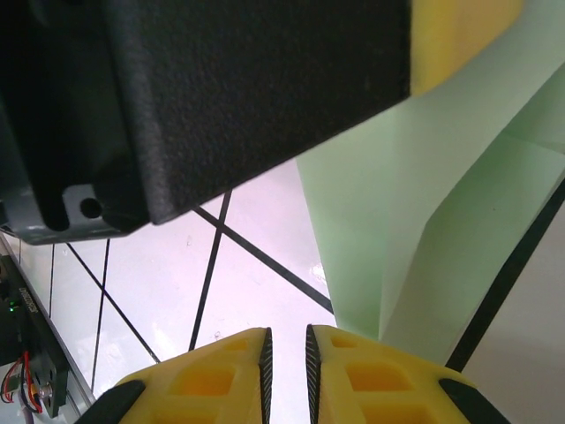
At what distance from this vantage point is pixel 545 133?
0.076 m

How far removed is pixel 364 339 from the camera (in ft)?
0.261

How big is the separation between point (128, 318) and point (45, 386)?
17.9cm

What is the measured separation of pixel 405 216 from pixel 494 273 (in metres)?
0.026

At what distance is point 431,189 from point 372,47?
0.063m

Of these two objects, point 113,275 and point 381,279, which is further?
point 113,275

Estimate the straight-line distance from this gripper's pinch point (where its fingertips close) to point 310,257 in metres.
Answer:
0.035

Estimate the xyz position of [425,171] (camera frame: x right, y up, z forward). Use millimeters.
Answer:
(38, 12, 93)

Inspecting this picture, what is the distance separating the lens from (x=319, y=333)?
0.271 feet

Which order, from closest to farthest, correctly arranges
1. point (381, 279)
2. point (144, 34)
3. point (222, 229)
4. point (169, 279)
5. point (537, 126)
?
point (144, 34), point (537, 126), point (381, 279), point (222, 229), point (169, 279)

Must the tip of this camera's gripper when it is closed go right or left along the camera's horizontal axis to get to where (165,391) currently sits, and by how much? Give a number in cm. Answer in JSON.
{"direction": "left", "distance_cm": 2.2}

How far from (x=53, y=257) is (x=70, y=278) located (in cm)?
4.1

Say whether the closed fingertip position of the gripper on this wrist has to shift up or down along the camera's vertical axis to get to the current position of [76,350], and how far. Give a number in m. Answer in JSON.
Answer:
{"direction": "down", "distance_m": 0.078}

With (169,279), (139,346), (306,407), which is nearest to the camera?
(306,407)

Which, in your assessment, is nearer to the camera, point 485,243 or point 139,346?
point 485,243

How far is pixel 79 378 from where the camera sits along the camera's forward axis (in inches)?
11.46

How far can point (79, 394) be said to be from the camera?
29.5 cm

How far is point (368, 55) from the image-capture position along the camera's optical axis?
1.52 inches

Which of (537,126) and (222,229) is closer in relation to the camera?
(537,126)

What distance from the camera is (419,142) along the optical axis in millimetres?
93

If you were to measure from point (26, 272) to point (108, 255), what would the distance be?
22.3cm

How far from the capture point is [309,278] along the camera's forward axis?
0.399 feet

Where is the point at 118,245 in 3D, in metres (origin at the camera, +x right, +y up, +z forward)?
(-0.103, -0.018, 0.218)

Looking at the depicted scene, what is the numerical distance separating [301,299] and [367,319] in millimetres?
26

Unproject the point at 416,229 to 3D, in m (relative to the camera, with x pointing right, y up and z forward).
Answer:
(0.037, -0.004, 0.096)

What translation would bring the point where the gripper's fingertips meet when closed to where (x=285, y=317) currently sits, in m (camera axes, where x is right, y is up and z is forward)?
(-0.001, -0.004, 0.037)

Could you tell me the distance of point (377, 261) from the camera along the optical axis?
0.340 feet
